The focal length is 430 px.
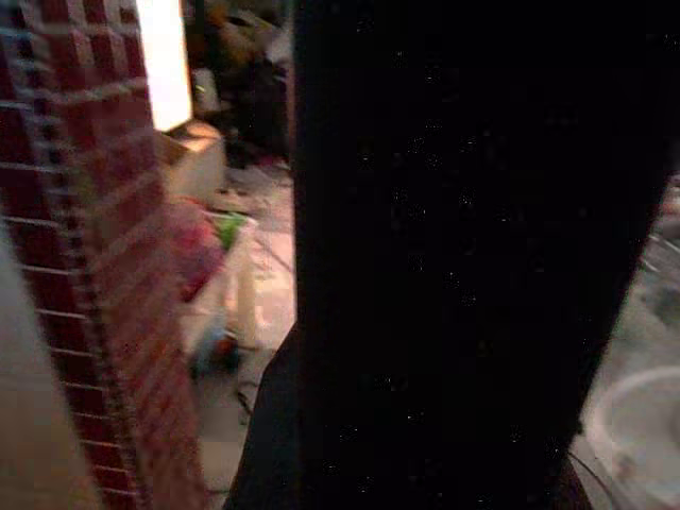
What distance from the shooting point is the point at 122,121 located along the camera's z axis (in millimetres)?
396

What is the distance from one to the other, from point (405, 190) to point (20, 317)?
0.50 metres

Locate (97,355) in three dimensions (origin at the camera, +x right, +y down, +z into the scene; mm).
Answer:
(-236, 101, 420)

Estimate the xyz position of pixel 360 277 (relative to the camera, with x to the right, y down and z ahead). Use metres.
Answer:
(0.003, 0.004, 0.058)

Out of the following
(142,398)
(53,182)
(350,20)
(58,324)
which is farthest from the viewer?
(142,398)

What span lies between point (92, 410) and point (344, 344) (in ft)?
1.68

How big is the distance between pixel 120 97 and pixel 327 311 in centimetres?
41.0

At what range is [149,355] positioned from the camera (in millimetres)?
510

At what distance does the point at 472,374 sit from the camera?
6.2 cm

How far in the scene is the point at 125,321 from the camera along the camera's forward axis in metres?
0.44

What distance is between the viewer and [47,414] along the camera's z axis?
0.51 metres

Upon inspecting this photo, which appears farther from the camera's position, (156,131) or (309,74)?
(156,131)

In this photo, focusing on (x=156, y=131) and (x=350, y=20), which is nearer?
(x=350, y=20)

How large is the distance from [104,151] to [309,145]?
38.6cm

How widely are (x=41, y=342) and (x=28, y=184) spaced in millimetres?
193

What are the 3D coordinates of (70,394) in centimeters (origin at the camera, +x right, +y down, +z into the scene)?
(-28.7, 15.3, 46.1)

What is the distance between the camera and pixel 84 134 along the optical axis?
344 mm

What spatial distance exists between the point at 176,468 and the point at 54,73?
0.57m

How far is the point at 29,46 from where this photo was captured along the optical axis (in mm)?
284

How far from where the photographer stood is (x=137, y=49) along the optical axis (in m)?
0.41

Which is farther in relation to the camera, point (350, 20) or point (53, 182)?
point (53, 182)

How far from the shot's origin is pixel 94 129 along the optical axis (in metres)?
0.36

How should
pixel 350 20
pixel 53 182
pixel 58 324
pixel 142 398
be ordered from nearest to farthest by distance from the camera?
pixel 350 20, pixel 53 182, pixel 58 324, pixel 142 398
